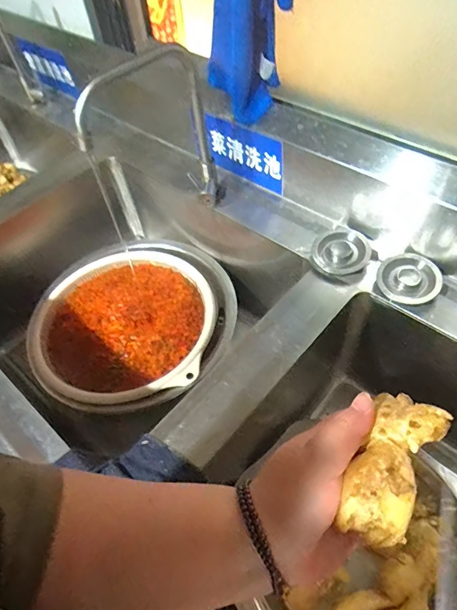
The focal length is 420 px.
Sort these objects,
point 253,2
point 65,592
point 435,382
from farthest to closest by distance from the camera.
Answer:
point 435,382, point 253,2, point 65,592

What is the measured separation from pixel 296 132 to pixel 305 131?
0.014 meters

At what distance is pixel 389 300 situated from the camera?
22.81 inches

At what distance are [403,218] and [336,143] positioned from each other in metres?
0.144

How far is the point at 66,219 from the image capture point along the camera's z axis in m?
0.851

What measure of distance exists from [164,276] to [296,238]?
282mm

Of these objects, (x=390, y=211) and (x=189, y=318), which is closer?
(x=390, y=211)

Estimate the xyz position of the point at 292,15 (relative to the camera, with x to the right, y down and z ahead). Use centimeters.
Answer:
(9.0, -40.7, 58.9)

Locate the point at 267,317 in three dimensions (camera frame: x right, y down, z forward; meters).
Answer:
(0.054, 0.016, 0.576)

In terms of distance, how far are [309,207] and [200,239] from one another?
236 millimetres

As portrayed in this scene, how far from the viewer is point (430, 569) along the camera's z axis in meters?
0.537

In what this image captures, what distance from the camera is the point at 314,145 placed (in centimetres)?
61.2

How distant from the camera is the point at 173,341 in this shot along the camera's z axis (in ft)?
2.402

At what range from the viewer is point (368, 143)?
1.861 feet

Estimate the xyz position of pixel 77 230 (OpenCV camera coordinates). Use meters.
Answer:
(-0.317, -0.158, 0.886)

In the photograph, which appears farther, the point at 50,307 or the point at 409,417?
the point at 50,307

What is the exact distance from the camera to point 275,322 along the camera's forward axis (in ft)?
1.853

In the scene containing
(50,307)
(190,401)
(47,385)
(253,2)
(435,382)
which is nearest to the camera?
(190,401)

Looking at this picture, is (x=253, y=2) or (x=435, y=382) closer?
(x=253, y=2)

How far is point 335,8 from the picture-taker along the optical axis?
1.861ft

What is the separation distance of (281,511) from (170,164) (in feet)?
2.365

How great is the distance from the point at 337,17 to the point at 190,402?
1.817 ft

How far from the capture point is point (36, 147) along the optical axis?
1.258 metres
